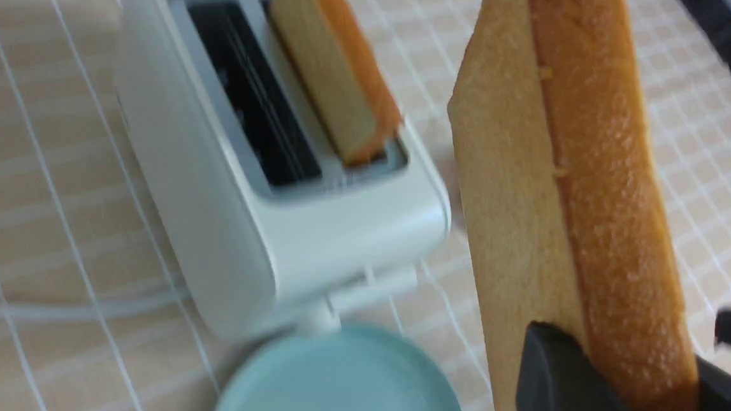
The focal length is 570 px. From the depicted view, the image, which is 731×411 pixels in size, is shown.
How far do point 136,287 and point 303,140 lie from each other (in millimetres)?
169

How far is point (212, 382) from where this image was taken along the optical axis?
38.3 centimetres

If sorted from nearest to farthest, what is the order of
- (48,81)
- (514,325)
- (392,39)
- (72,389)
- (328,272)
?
(514,325) < (328,272) < (72,389) < (48,81) < (392,39)

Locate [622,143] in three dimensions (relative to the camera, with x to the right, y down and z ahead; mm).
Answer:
(42, -10, 96)

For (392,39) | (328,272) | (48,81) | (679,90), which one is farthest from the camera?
(679,90)

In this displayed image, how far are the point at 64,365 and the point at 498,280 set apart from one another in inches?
12.23

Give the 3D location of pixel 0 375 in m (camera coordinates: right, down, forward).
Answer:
(-0.213, 0.100, 0.335)

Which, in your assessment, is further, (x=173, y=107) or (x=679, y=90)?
(x=679, y=90)

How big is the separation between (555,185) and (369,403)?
361 mm

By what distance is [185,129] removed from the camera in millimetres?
288

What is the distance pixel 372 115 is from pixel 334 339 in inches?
8.07

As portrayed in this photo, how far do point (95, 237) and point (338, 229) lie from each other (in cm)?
19.3

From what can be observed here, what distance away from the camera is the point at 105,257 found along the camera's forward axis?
1.258 feet

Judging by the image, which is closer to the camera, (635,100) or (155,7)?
(635,100)

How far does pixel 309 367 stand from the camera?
0.415 m

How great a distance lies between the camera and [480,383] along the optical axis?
0.481m

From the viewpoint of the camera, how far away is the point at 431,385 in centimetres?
43.4

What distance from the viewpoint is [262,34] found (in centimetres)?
32.1

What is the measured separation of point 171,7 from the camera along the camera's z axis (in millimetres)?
306

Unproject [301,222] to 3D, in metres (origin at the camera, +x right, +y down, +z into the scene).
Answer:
(-0.031, 0.008, 0.280)

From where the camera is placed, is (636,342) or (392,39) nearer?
(636,342)

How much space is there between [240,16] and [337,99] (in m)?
0.081

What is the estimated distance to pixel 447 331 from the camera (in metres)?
0.486
